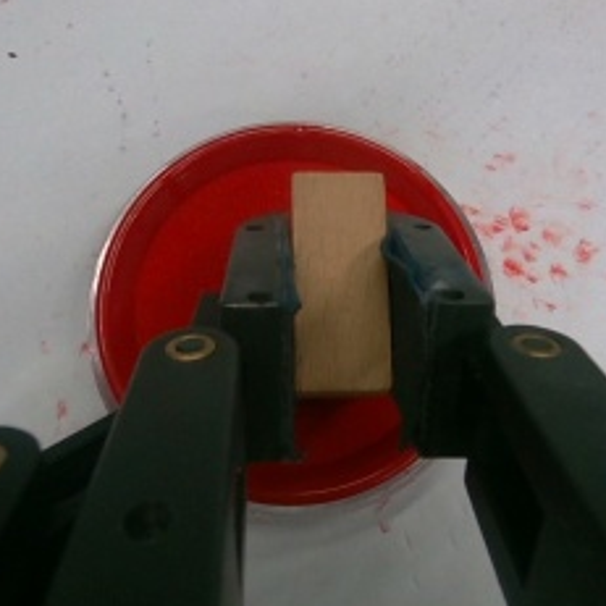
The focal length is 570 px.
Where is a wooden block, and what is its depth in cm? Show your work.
Position in the image: (344, 368)
Edge pixels: (338, 173), (344, 393)
Span in pixels = sqrt((344 - 338)^2 + (393 - 173)^2) = 220 px
Physical span: about 3.7 cm
Distance from the camera = focal length * physical span / span in pixels = 570 * 3.7 / 220 = 9.6 cm
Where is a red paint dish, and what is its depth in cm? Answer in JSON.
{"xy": [221, 187], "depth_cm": 11.9}
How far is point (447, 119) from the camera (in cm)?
13.7
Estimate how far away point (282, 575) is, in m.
0.113
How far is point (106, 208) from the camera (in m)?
0.130
